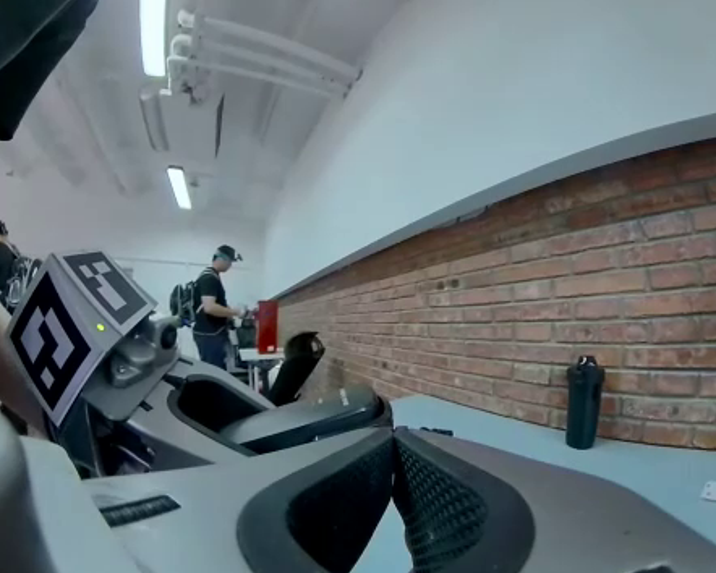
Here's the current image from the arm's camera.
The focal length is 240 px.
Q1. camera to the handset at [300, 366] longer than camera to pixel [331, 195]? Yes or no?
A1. no

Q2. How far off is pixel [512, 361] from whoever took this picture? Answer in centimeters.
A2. 60.1

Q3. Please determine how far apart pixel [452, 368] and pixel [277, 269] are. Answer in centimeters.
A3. 280.4

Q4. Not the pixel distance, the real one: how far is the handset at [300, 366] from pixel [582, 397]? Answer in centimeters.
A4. 136.7

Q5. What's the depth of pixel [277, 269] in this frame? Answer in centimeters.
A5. 318.2

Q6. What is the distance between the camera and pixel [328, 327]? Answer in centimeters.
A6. 186.5

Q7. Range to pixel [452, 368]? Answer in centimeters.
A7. 79.8

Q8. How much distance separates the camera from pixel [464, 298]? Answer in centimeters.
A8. 78.7

